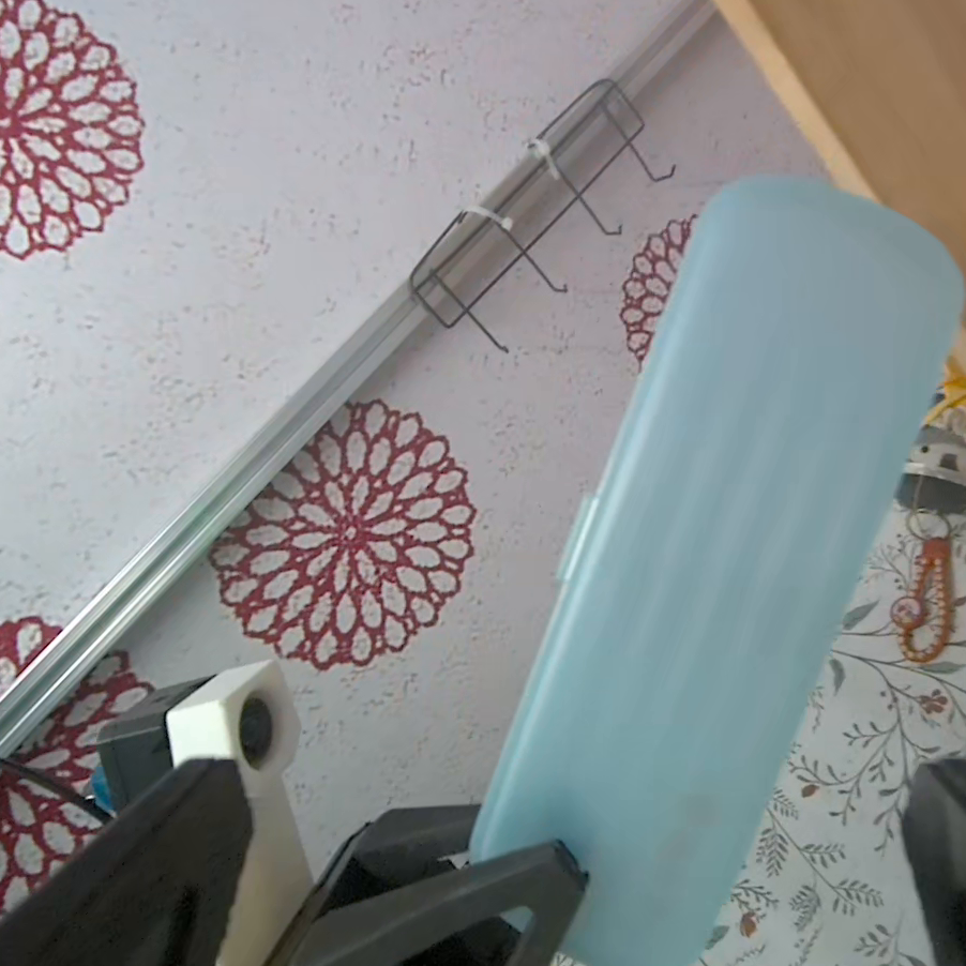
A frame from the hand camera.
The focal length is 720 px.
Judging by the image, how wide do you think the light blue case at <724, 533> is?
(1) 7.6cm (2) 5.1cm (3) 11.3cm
(1) 7.6cm
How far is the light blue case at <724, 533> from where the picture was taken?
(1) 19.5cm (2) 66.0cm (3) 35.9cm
(1) 19.5cm
